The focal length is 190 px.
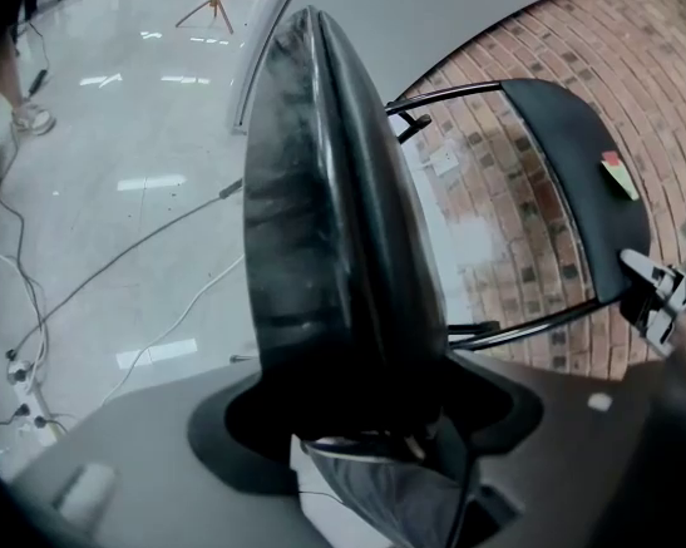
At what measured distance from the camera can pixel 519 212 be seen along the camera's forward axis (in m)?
0.360

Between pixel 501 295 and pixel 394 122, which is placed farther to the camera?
pixel 394 122

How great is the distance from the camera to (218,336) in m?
0.470

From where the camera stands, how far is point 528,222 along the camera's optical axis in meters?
0.345

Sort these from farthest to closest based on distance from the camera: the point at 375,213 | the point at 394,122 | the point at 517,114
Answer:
the point at 394,122, the point at 517,114, the point at 375,213

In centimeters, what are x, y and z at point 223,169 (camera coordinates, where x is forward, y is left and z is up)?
(55.1, 41.4, 34.1)

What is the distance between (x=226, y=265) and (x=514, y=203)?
0.822m

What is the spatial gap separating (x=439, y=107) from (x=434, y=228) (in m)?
0.443

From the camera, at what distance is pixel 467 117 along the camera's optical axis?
405mm

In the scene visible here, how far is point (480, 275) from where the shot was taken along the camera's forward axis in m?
0.481

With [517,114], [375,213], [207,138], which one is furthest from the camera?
[207,138]

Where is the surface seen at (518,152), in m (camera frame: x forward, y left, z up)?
(0.321, -0.462, 0.325)

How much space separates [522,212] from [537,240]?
0.084m

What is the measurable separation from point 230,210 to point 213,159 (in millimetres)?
209

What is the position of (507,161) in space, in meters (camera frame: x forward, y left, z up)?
(0.353, -0.443, 0.308)

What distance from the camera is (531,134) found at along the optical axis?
27.7 centimetres

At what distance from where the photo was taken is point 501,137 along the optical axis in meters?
0.346

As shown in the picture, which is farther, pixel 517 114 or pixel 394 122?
pixel 394 122

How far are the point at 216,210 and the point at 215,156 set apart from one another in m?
0.217

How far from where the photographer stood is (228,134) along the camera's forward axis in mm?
572

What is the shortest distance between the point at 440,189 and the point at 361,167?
0.595 metres

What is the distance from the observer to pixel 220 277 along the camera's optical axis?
19.79 inches

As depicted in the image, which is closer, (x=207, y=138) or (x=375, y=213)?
(x=375, y=213)
